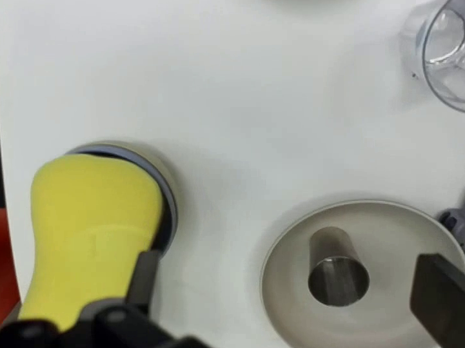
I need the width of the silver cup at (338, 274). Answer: 5.4 cm.
